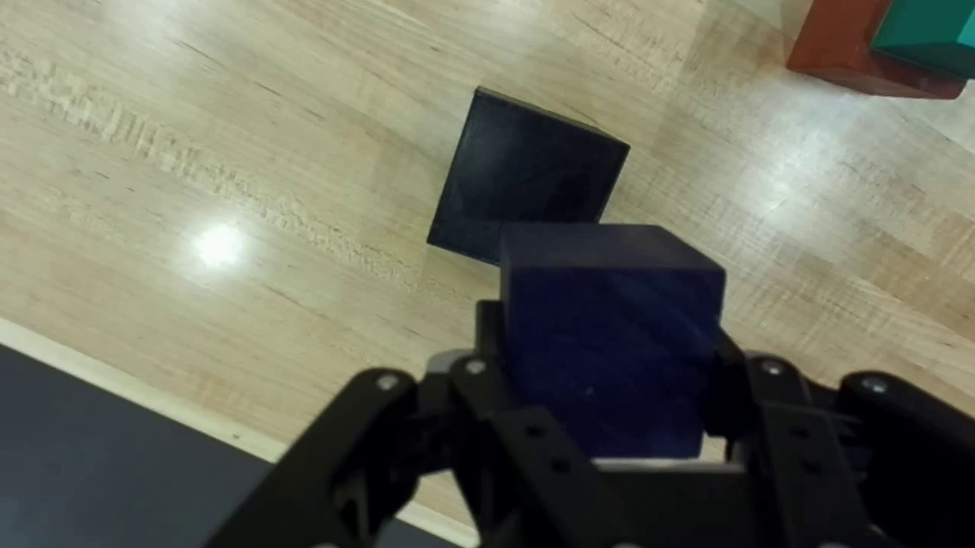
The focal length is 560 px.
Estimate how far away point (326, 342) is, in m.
0.33
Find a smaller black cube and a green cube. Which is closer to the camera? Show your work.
Smaller black cube: at (536, 166), depth ~ 22.6 cm
Green cube: at (925, 35), depth ~ 19.3 cm
Comparison: 19.3 < 22.6
Closer: green cube
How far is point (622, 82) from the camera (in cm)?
27.9
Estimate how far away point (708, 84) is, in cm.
27.9
